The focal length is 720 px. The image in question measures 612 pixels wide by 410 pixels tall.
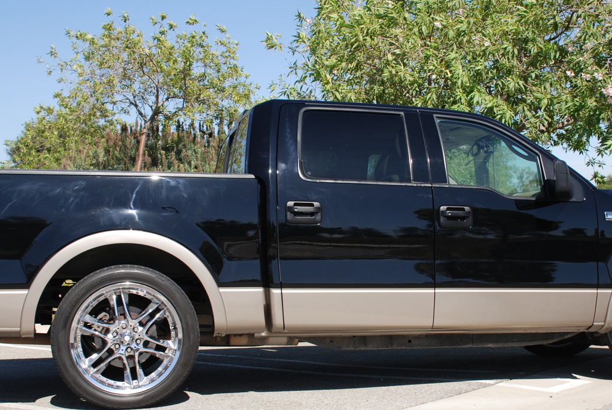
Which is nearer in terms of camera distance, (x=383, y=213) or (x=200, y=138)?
(x=383, y=213)

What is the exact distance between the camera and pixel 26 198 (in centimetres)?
455

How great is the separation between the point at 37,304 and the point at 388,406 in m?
2.35

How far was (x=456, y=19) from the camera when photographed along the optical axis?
1170 cm

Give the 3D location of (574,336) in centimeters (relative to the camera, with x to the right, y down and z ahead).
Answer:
(231, 113, 610)

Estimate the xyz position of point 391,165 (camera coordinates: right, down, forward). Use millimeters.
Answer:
(603, -280, 5124)

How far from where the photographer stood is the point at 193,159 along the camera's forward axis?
2038 centimetres

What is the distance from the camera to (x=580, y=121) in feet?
36.2

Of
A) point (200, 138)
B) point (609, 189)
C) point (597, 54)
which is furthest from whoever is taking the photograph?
point (200, 138)

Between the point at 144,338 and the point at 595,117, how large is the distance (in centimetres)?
847

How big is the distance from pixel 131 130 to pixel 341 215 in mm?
26120

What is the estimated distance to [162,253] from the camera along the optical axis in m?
4.99

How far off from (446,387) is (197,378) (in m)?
2.00

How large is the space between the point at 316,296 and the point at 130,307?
1.22 metres

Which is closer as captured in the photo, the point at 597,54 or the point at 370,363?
the point at 370,363

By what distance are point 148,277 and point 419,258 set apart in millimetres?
1808

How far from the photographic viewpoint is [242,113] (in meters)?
6.03

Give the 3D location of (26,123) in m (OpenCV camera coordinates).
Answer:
(-26.09, -7.55, 69.04)

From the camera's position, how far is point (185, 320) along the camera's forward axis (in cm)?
467

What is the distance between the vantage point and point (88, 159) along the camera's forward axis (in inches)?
914

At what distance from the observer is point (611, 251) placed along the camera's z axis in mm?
5278

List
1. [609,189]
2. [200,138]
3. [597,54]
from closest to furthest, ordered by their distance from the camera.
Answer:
[609,189] → [597,54] → [200,138]
